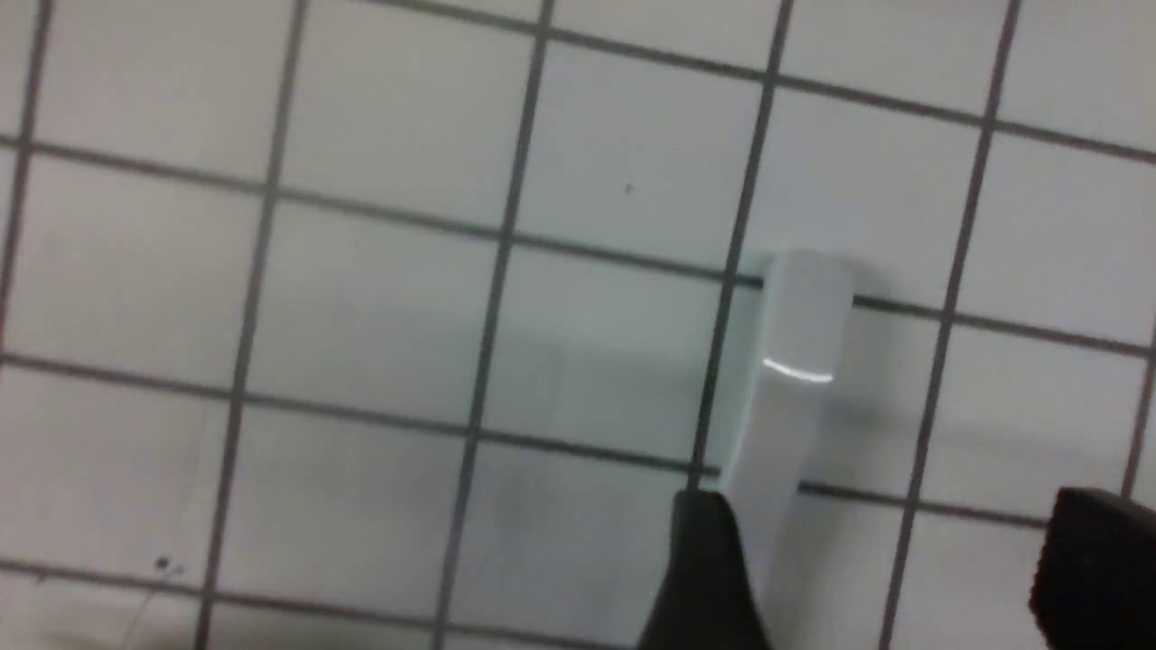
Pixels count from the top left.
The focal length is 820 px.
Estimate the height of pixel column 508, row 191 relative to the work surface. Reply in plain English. It's 0.0cm up.
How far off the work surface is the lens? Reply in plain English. It's 17.2cm up.
